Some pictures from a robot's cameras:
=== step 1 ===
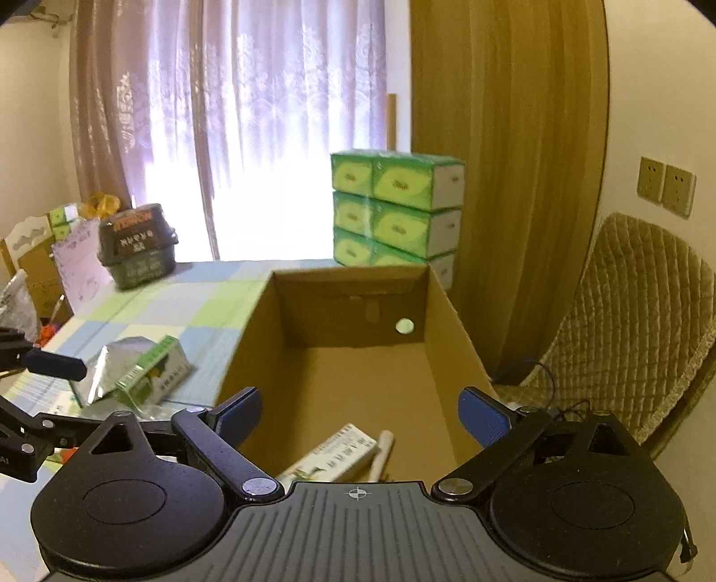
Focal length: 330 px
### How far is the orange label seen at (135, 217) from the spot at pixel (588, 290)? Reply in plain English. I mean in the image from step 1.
The distance is about 41.3 inches.

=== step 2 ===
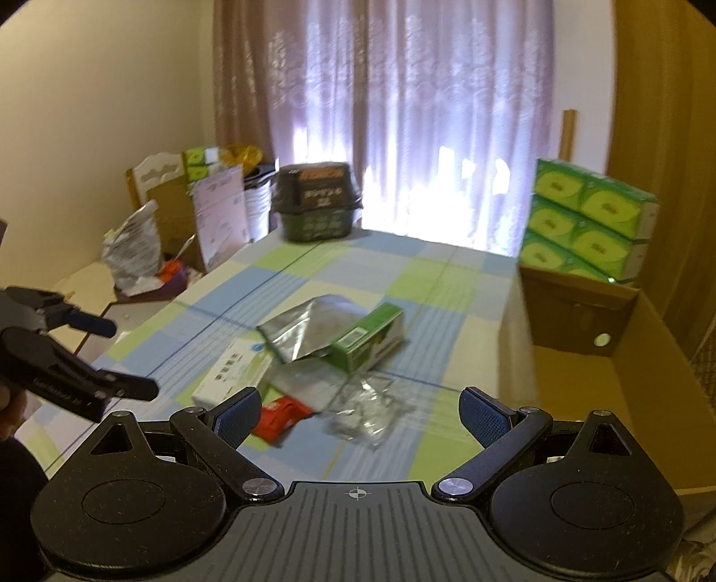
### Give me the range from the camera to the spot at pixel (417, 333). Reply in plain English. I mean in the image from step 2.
Its depth is about 19.4 inches.

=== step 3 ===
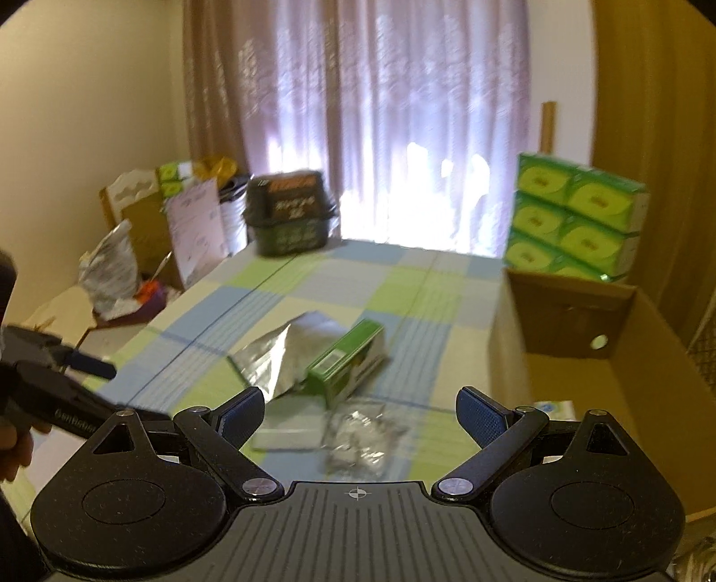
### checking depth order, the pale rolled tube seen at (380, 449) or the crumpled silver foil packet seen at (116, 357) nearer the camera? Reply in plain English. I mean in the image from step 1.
It looks like the pale rolled tube is nearer.

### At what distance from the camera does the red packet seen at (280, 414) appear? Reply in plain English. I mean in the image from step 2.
It's roughly 13.4 inches from the lens.

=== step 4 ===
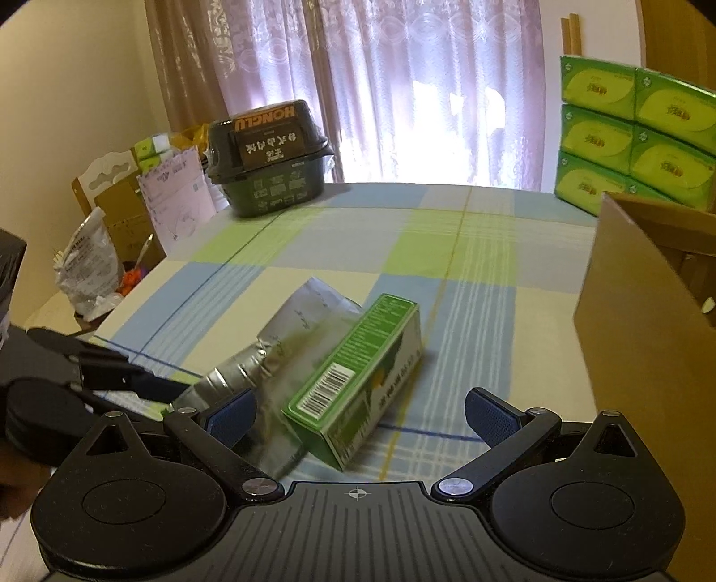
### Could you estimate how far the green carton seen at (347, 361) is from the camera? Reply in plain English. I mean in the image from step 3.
Around 14.4 inches.

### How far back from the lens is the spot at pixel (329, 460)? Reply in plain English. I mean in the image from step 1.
Somewhere near 11.8 inches.

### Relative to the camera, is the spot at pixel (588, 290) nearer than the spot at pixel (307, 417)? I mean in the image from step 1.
nope

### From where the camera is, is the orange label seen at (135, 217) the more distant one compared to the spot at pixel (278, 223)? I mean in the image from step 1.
nope

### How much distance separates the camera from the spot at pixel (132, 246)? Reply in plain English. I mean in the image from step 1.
Roughly 24.5 inches.

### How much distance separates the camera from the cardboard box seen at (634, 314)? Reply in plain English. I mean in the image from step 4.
I'd estimate 5.8 inches.

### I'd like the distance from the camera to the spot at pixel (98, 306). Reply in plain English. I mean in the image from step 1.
About 23.8 inches.

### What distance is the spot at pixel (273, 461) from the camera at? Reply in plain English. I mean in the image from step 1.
The depth is 12.7 inches.

